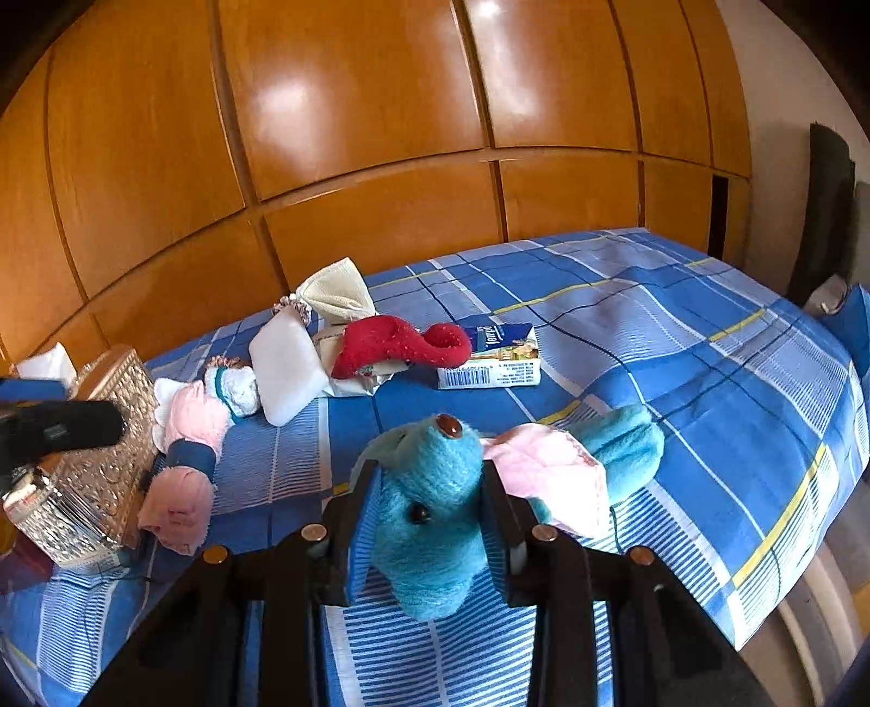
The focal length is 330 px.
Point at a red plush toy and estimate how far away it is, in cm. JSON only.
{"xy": [381, 337], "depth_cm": 22.3}
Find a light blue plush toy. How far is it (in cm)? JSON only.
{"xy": [427, 548], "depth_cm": 9.9}
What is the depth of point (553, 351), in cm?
26.2
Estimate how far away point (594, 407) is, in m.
0.19
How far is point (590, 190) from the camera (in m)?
0.54
